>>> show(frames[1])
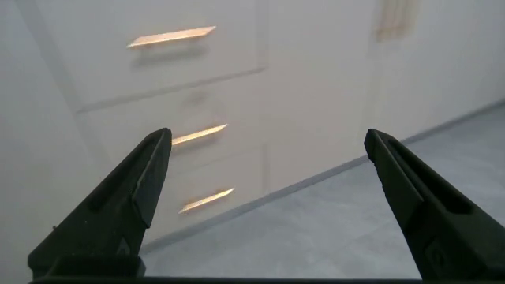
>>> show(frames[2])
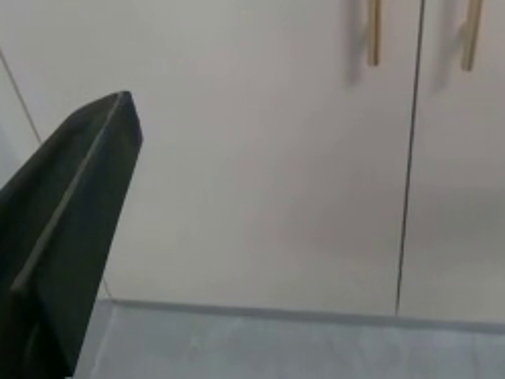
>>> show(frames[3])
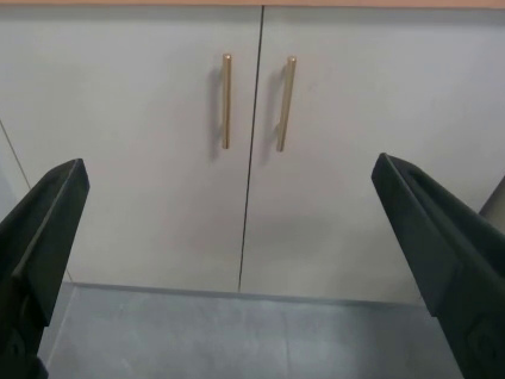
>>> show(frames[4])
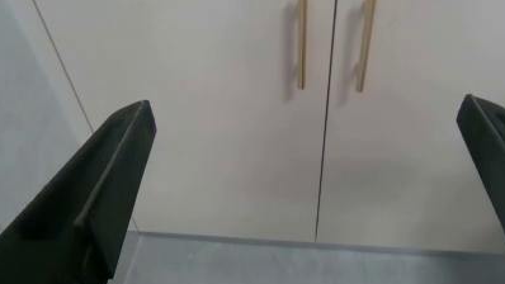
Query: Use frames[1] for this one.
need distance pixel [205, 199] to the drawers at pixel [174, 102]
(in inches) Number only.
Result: 13.7
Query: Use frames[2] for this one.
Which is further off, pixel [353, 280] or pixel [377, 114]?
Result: pixel [353, 280]
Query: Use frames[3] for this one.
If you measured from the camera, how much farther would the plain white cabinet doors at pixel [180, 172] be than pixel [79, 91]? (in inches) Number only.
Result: 4.4
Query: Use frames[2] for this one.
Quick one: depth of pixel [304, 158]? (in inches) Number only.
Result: 26.5
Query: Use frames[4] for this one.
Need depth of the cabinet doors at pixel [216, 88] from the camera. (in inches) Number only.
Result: 23.8
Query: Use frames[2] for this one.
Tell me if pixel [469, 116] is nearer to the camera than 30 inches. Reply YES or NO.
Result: YES
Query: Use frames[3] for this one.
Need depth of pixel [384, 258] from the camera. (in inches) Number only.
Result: 30.9
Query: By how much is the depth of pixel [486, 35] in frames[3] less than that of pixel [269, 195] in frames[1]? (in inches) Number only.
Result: 18.3
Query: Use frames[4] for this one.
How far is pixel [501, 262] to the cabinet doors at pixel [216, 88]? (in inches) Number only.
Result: 31.1
